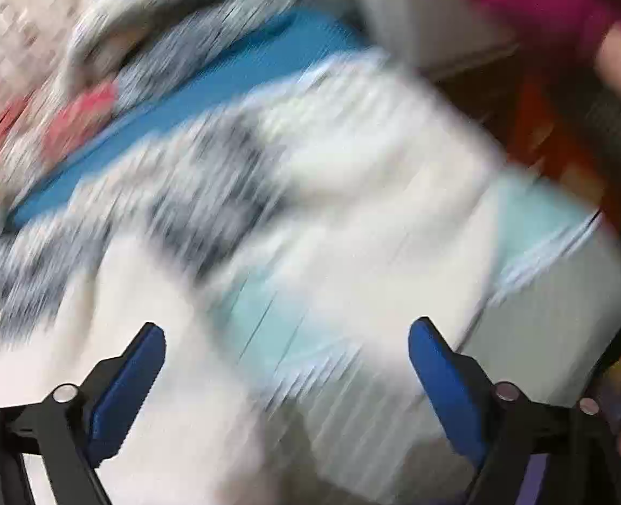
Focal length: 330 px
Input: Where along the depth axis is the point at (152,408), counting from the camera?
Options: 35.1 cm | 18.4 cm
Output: 18.4 cm
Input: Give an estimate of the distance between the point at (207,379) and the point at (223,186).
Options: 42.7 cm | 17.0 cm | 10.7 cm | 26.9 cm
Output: 17.0 cm
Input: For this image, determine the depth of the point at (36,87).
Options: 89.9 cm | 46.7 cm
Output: 89.9 cm
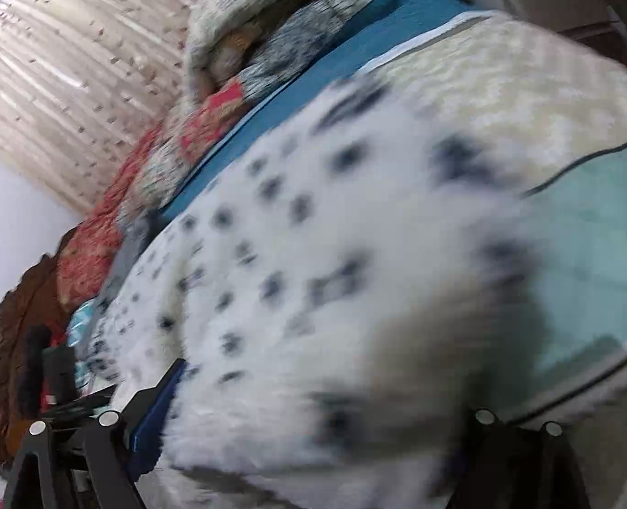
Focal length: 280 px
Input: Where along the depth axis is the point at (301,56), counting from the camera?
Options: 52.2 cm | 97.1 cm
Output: 52.2 cm
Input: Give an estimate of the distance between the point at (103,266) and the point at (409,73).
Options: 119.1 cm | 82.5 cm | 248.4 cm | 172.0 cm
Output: 119.1 cm
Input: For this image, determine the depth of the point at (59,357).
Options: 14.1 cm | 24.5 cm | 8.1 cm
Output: 24.5 cm
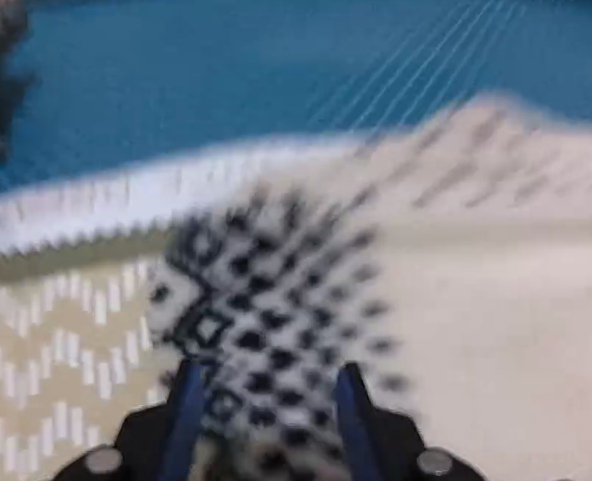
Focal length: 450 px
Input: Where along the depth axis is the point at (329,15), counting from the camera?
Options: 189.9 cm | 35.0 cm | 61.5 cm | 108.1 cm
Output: 35.0 cm
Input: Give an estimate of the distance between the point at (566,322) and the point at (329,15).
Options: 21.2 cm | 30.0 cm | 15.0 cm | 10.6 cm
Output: 30.0 cm
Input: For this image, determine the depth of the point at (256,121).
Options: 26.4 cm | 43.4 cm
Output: 26.4 cm
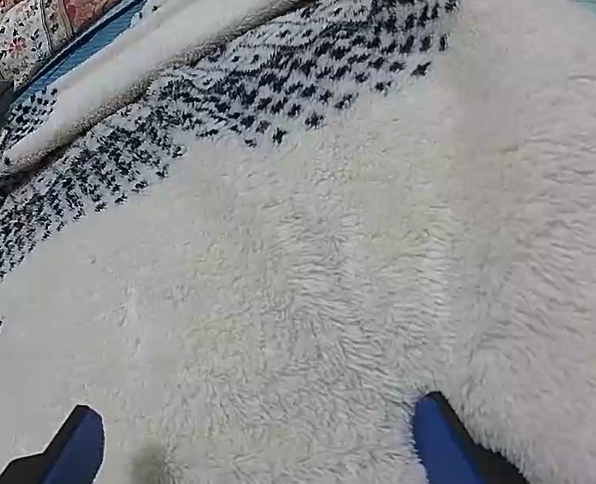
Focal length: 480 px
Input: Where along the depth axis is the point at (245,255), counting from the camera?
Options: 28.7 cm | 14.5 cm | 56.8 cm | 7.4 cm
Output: 14.5 cm
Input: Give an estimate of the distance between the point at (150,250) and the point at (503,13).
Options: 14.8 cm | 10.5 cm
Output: 14.8 cm
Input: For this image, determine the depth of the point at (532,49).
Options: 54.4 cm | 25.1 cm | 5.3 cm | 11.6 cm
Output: 11.6 cm
